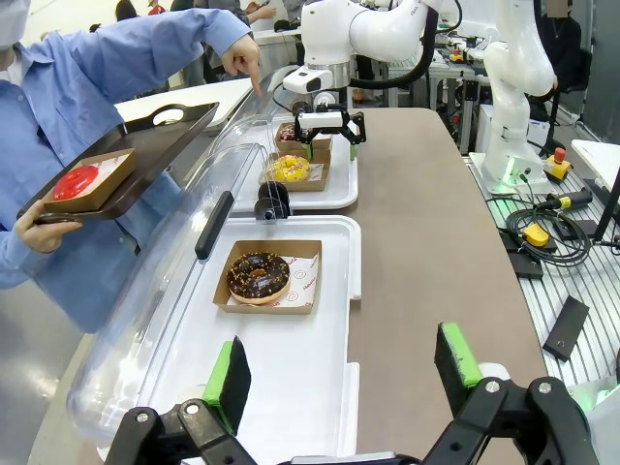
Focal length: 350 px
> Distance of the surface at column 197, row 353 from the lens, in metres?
Close to 0.443 metres.
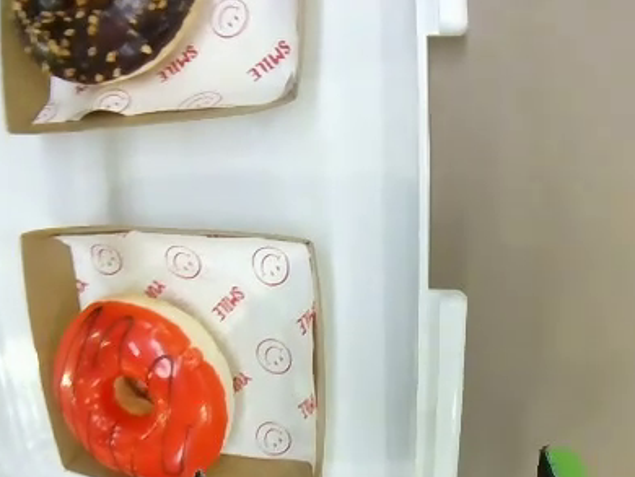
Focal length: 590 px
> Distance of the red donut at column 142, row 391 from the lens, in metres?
Close to 0.262 metres.
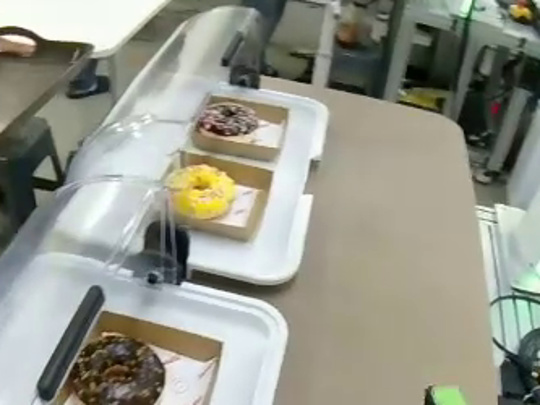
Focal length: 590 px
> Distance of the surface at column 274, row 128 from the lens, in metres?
Close to 0.941 metres.
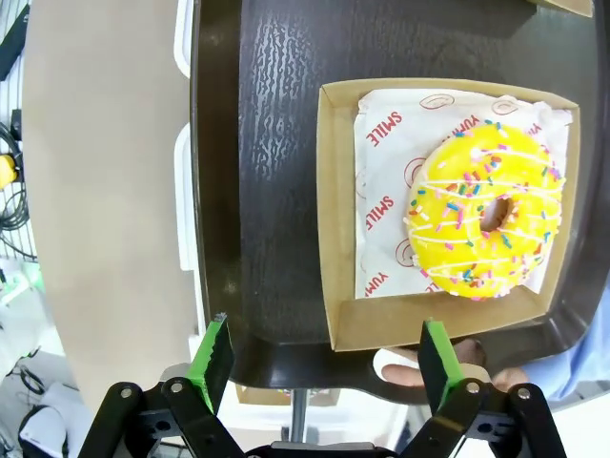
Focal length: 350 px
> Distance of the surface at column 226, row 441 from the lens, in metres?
Close to 0.071 metres.
